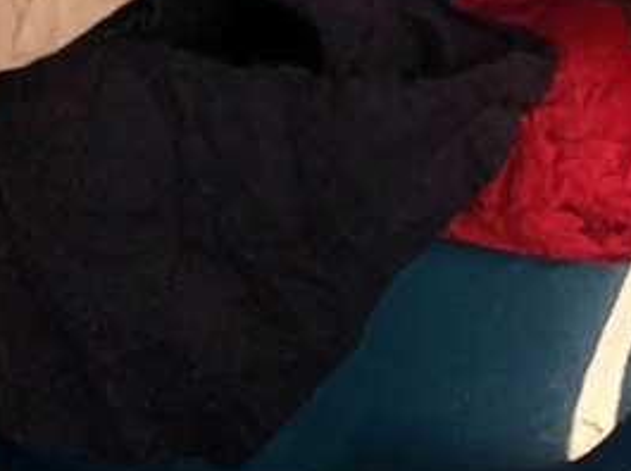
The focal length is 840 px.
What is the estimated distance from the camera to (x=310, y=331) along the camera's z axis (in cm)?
8.5

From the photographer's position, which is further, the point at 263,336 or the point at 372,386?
the point at 372,386

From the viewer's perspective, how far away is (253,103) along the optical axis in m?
0.080

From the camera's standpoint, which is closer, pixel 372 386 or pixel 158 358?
pixel 158 358

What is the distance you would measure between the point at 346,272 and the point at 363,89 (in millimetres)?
18

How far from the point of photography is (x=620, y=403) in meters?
0.111

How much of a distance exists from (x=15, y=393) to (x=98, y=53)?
0.121ft

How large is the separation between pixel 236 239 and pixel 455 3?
0.137 feet

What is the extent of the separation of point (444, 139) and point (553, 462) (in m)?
0.052

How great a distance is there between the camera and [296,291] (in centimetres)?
8.3

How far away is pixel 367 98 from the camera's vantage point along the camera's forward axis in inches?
3.17

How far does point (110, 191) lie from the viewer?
8.2cm

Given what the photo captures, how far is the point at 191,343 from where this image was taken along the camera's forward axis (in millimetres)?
84

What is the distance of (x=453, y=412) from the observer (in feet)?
0.354

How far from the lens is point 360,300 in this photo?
0.275 ft

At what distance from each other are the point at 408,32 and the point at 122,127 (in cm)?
3.2

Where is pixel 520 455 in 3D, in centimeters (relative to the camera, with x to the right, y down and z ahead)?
(2.7, 3.0, 10.8)

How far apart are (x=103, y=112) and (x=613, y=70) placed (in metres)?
0.057

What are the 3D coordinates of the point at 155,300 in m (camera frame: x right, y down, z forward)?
(-0.016, 0.007, 0.084)

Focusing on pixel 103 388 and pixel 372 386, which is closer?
pixel 103 388

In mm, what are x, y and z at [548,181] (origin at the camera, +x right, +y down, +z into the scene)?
(28, -6, 97)
